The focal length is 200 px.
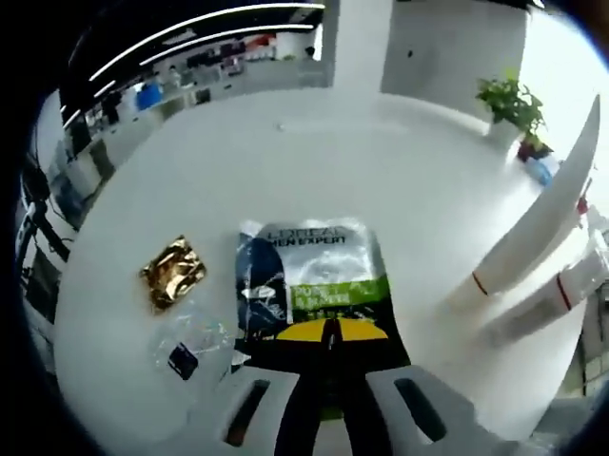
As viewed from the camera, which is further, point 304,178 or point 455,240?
point 304,178

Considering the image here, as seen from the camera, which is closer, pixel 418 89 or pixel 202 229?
pixel 202 229

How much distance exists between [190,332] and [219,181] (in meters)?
0.183

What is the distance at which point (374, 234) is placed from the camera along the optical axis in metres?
0.180

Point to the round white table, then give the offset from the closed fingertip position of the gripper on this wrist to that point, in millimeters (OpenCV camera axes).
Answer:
[381, 171], offset (80, -134, 131)

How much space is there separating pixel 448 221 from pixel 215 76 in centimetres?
322.2

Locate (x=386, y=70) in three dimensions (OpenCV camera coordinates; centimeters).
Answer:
(91.5, -236.3, 210.3)

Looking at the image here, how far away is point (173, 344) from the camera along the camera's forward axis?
0.328ft

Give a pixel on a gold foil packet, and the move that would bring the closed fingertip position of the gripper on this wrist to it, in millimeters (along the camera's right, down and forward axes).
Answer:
(173, 272), offset (-126, -18, 12)

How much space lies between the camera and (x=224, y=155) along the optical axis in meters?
0.273

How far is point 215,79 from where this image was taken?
1900mm

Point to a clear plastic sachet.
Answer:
[190,344]

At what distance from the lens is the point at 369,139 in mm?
328

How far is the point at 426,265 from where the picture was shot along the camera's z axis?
0.528ft

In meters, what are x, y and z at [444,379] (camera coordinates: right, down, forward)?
(0.087, 0.104, 0.096)

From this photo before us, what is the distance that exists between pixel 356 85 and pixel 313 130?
244.0 centimetres

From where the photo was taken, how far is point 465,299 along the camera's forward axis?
0.138 metres

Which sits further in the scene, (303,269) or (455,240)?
(455,240)

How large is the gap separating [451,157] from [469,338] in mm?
352

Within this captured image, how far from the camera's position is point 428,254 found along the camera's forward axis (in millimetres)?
169
